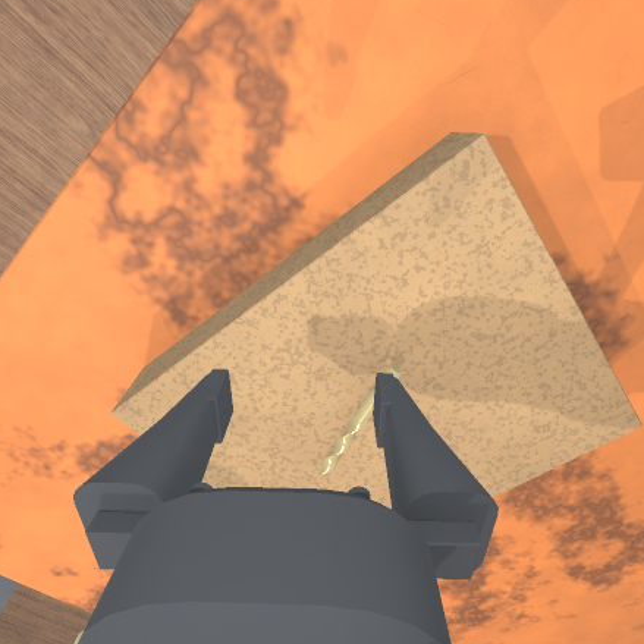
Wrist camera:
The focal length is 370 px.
Query: To line the hand up with the drill bit, how far left or right, and how far up or down, in cm? Number only. Count left and down as positive.
Result: -2.5, 6.8
Query: fingers to the box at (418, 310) how far
Answer in cm. Number only.
Result: 8.2
Query: I'm aiming for the point at (436, 129): left or right from here?
Result: right
Query: What is the vertical displacement of the point at (436, 129) from the gripper axis in the gripper's frame, in cm? Number only. Use signs: + is down.
Result: -9.2
Query: Robot, how far forward along the gripper's pointing direction is the drill bit from your fingertips, in cm? Number only.
Result: 5.2
